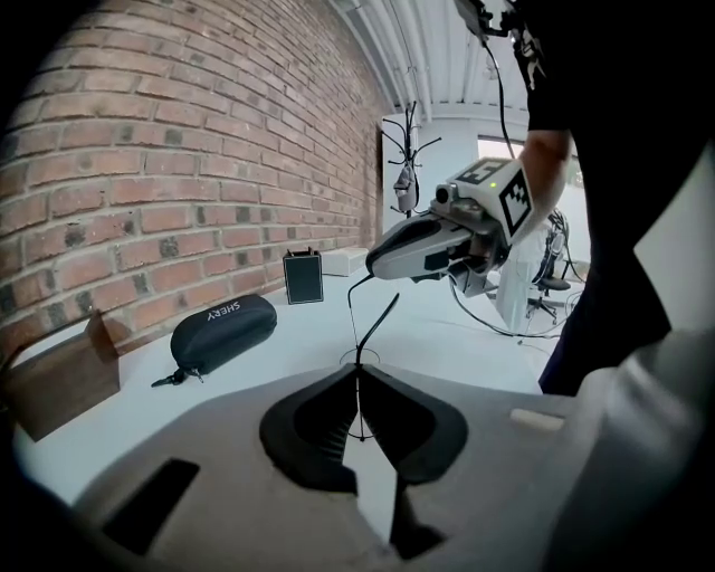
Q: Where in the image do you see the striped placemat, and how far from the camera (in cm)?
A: Not in the image.
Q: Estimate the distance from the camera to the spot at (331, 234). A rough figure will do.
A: 78 centimetres.
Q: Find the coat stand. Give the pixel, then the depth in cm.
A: (410, 169), 88 centimetres
